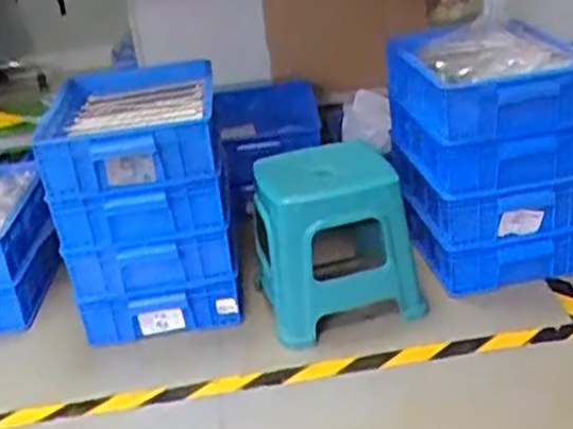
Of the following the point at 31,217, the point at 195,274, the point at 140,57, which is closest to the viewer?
the point at 195,274

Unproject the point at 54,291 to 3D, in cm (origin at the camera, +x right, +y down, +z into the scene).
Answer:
(-41.3, 13.7, 143.9)

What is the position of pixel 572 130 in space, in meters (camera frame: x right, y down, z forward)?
(0.495, -0.146, 1.367)

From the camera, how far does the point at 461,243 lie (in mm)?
1368

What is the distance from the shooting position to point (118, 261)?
1.329 m

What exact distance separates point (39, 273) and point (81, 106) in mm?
316

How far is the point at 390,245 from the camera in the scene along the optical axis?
131.1cm

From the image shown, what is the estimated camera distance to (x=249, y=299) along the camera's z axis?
148.3 cm

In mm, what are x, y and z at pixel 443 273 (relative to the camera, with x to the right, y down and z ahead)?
(279, 104, 1406)

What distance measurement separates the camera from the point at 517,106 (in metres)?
1.273

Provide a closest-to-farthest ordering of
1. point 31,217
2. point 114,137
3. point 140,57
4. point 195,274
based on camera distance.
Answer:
point 114,137, point 195,274, point 31,217, point 140,57

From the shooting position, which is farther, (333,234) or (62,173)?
(333,234)

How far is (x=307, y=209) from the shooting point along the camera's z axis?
1.341 m

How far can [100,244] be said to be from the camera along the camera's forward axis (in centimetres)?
131.4

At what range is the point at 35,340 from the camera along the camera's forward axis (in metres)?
1.443

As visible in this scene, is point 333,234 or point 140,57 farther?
point 140,57

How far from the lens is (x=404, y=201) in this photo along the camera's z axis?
4.345 feet

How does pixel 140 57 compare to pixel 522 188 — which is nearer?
pixel 522 188

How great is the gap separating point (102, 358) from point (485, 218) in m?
0.710

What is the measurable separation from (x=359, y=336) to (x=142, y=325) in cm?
37.7

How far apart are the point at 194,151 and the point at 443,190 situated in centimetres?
41.2

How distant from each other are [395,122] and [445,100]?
26.5 centimetres

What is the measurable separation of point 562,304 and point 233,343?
572 millimetres
